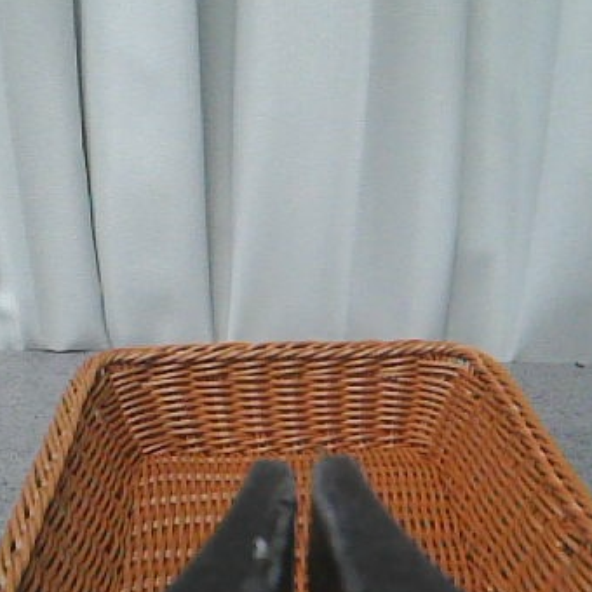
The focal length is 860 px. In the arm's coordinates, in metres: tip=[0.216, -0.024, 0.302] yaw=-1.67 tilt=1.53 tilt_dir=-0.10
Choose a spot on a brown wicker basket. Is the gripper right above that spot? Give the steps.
Brown wicker basket: pixel (157, 430)
Where the gripper would land: below the image
Gap right in the image ≈ -0.066 m
Gap up in the image ≈ 0.344 m
Image right, in the arm's axes = (cos(yaw), sin(yaw)) = (cos(-1.67), sin(-1.67)) = (-0.099, -0.995)
Image up, in the arm's axes = (-sin(yaw), cos(yaw)) = (0.995, -0.099)
Move = gap right · image right + gap up · image up = -0.066 · (-0.099, -0.995) + 0.344 · (0.995, -0.099) = (0.349, 0.032) m
New position = tip + move = (0.216, -0.024) + (0.349, 0.032) = (0.565, 0.008) m
Distance to move = √(0.349² + 0.032²) = 0.350 m
Lined up (within 0.02 m)? 0.350 ≥ 0.02, so no
